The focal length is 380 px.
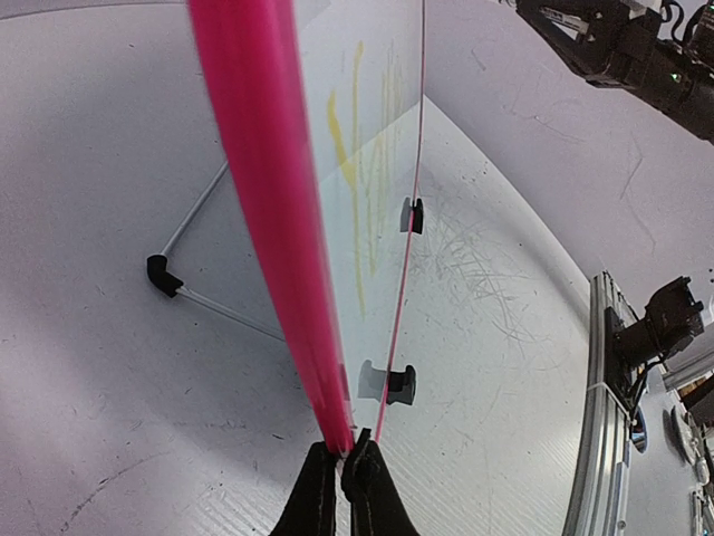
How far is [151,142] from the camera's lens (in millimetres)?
238

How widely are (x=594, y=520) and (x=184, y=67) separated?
58.5cm

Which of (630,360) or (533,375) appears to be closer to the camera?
(533,375)

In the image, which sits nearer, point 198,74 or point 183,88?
point 183,88

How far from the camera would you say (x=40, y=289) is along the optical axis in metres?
0.148

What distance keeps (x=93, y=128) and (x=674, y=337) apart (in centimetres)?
65.5

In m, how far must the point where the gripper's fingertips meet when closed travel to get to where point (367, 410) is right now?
0.127

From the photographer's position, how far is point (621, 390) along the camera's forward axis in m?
0.406

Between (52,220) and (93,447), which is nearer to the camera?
(93,447)

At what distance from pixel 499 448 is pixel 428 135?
419mm

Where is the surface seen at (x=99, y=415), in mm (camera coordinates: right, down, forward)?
(-112, 70, 138)

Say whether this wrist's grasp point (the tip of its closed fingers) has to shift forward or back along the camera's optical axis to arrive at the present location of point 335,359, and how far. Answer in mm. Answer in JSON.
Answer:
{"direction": "back", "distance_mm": 35}

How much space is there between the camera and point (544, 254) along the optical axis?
53.2 cm

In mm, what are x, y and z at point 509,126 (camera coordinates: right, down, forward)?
(286, -237, 602)

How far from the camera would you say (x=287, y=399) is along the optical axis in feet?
0.645

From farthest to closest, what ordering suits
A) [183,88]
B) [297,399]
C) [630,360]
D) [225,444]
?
[630,360]
[183,88]
[297,399]
[225,444]

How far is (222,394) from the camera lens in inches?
7.02

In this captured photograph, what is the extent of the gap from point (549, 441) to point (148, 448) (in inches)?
13.09

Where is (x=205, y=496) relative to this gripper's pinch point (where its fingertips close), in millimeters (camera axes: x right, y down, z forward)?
(-66, 57, 51)

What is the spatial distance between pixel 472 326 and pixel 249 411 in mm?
217

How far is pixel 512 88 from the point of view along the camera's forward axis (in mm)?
570

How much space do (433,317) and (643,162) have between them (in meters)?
0.521

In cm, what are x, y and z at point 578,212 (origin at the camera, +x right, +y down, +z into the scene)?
(41.9, -8.8, 59.9)

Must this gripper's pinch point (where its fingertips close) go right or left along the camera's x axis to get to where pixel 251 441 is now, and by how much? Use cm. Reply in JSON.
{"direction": "left", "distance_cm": 4.9}

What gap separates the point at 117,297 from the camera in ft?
0.567

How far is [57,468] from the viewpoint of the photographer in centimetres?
11.3

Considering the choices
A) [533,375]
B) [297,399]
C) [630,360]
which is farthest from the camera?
[630,360]
